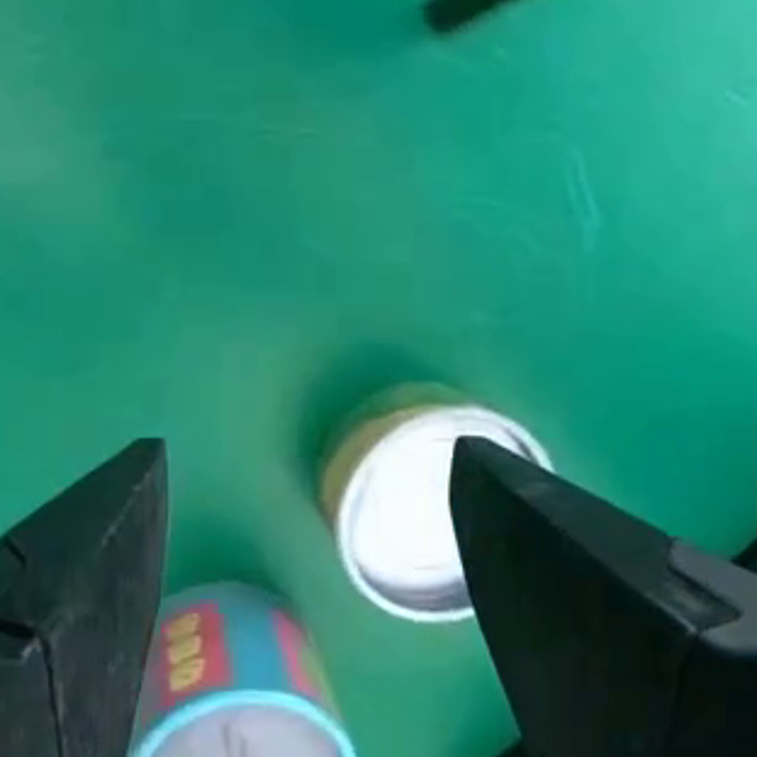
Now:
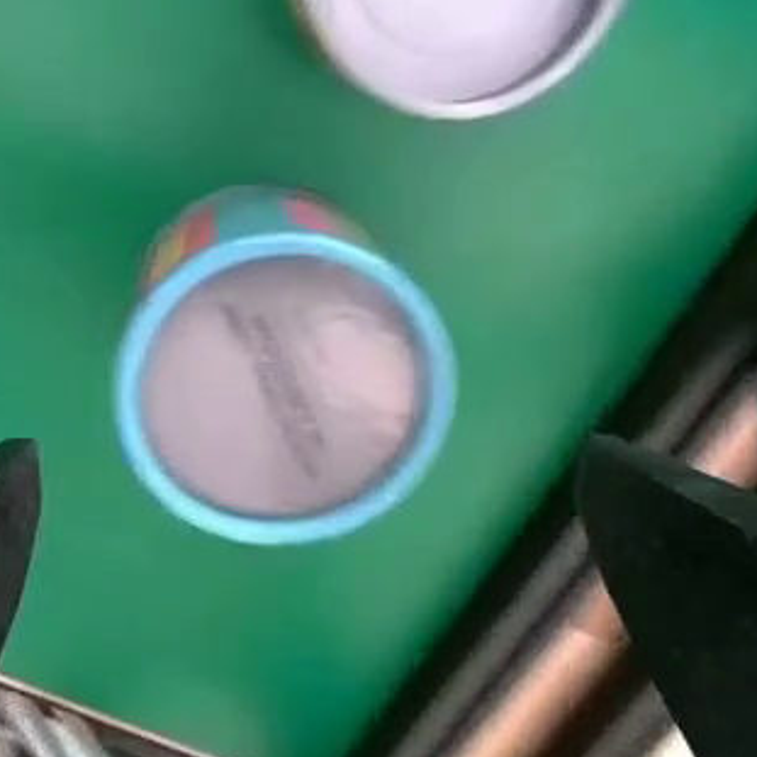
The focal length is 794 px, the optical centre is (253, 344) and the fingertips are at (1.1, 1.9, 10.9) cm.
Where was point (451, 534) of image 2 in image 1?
out of view
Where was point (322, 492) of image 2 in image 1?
out of view
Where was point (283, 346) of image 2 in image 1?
out of view
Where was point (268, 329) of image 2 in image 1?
[239, 746]
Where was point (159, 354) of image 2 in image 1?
[161, 752]
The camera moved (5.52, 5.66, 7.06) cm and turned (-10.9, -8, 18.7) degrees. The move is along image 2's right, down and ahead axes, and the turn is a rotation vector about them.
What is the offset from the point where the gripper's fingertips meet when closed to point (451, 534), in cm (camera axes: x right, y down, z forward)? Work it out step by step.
Match in image 1: out of view, so can't triangulate
Estimated depth ≈ 24.1 cm
Right of the camera = (x - centre x) * depth / focal length = (451 - 253) * 24.1 / 794 = 6.0 cm
Down from the camera = (y - centre y) * depth / focal length = (534 - 344) * 24.1 / 794 = 5.8 cm
Offset = (right, down, depth) - fingertips = (6.0, 5.8, 24.1) - (1.1, 1.9, 10.9) = (4.9, 3.9, 13.2) cm
Between the fingers? no
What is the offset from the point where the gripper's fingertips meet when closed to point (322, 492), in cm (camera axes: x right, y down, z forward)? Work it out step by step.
Match in image 1: out of view, so can't triangulate
Estimated depth ≈ 16.7 cm
Right of the camera = (x - centre x) * depth / focal length = (322 - 253) * 16.7 / 794 = 1.5 cm
Down from the camera = (y - centre y) * depth / focal length = (492 - 344) * 16.7 / 794 = 3.1 cm
Offset = (right, down, depth) - fingertips = (1.5, 3.1, 16.7) - (1.1, 1.9, 10.9) = (0.4, 1.2, 5.8) cm
Between the fingers? no
